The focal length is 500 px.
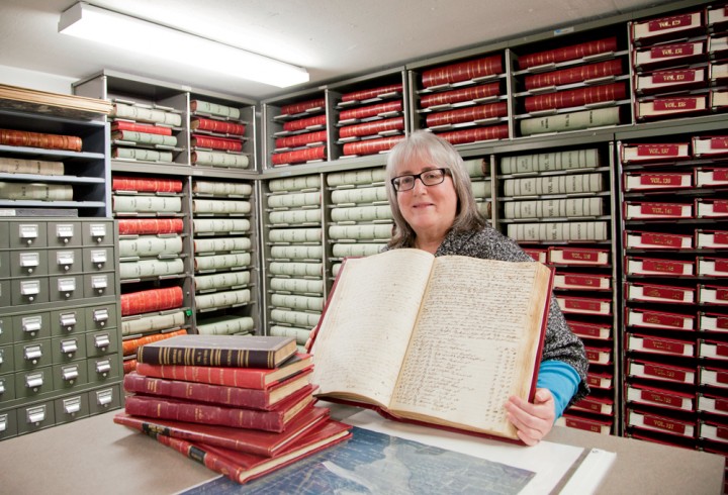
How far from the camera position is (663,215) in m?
3.31

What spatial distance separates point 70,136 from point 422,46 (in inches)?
111

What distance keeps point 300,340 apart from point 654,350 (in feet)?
10.6

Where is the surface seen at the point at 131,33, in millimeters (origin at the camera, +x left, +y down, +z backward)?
(1535, -1414, -3299)

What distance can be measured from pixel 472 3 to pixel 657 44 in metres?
1.28

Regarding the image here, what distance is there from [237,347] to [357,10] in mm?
2912

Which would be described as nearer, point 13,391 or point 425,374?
point 425,374

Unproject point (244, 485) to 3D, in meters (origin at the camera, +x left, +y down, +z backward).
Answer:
(0.20, 0.39, -0.82)

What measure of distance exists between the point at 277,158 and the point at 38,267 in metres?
2.66

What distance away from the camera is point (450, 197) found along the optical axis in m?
1.65

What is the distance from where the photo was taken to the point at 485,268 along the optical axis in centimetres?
113

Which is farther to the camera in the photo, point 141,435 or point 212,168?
point 212,168

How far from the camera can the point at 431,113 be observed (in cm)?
451

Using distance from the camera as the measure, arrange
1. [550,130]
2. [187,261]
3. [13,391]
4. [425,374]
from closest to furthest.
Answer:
1. [425,374]
2. [13,391]
3. [550,130]
4. [187,261]

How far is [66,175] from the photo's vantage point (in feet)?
13.2

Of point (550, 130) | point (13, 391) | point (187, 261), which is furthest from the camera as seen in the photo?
point (187, 261)

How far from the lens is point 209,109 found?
16.5 ft

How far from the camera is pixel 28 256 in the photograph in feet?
10.8

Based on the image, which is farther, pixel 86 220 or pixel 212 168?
pixel 212 168

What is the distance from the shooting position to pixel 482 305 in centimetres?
106

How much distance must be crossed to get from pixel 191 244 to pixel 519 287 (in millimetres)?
4242

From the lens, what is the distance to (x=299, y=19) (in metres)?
3.39

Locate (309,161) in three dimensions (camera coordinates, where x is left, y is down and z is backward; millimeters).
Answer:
(563, -900, -5195)
